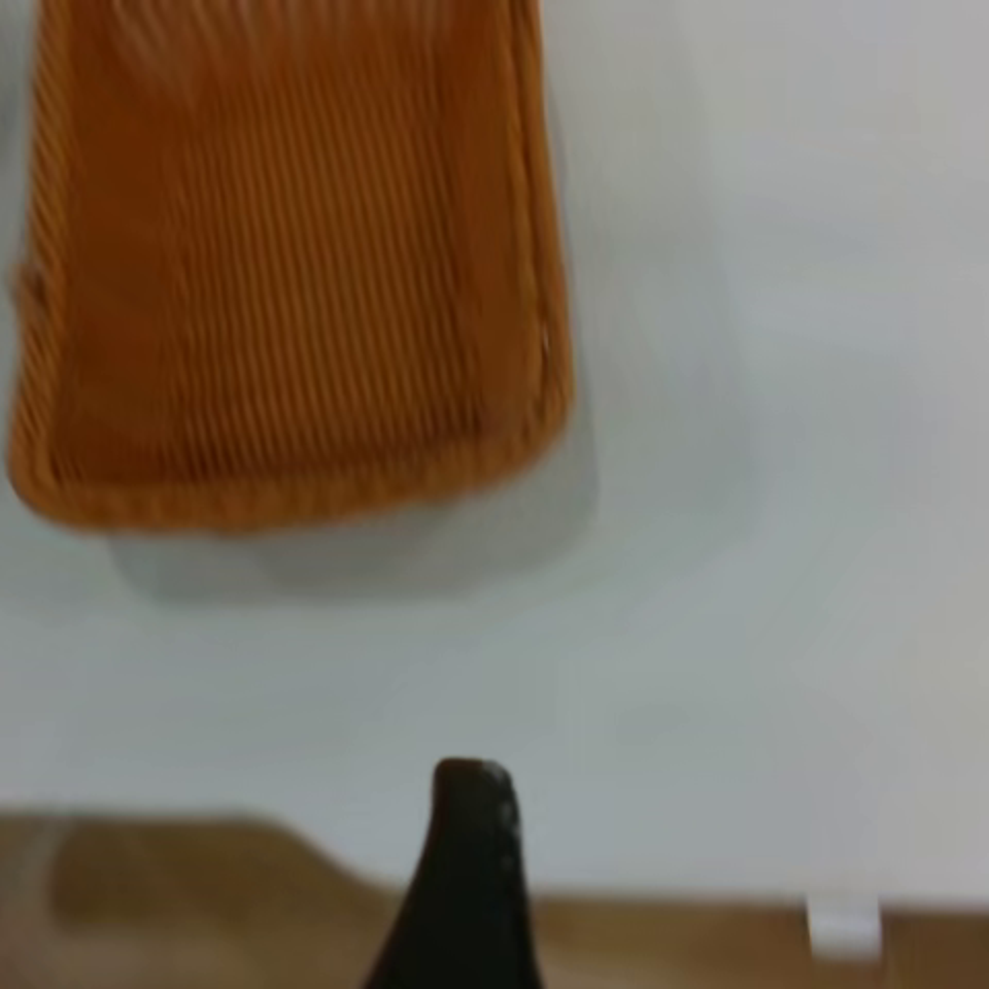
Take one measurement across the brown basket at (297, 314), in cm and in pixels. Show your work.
Real size ≈ 18.9 cm
Opposite edges: (29, 264), (561, 264)
Size in the image = 561 - 29 = 532 px
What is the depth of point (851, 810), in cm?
41.3
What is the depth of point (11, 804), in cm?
47.5
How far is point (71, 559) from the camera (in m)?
0.500
